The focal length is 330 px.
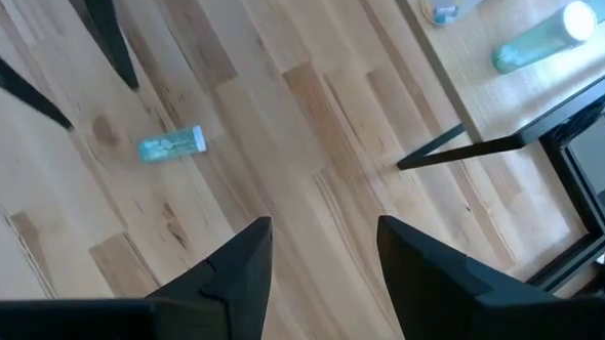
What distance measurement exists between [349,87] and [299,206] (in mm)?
153

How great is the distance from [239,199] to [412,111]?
0.775 ft

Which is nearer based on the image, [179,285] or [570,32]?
[179,285]

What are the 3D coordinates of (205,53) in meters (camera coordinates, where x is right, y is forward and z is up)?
(-0.107, 0.364, 0.128)

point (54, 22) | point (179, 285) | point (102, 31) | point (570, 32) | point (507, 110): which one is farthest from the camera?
point (54, 22)

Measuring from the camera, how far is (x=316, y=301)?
369 millimetres

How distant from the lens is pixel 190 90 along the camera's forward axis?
14.08 inches

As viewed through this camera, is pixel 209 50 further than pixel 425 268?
Yes

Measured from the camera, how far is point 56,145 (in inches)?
12.82

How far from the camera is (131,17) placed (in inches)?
13.82

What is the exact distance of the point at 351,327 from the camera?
375 millimetres

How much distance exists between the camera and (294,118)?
38.0 cm

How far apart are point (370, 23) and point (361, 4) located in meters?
0.025

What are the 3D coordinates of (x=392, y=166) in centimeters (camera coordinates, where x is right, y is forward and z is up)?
(10.8, 40.2, 0.4)

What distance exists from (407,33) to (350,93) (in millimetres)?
114

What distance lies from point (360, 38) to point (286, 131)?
0.150 meters

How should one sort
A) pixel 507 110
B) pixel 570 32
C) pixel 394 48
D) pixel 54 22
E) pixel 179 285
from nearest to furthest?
1. pixel 179 285
2. pixel 570 32
3. pixel 507 110
4. pixel 54 22
5. pixel 394 48

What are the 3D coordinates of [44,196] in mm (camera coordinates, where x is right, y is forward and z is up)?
(-254, 320, -26)

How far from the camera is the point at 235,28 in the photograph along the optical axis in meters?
0.374

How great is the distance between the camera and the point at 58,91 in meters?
0.330

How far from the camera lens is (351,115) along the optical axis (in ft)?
1.297

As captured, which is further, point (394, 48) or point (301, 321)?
point (394, 48)

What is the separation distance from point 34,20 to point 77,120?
10.9cm
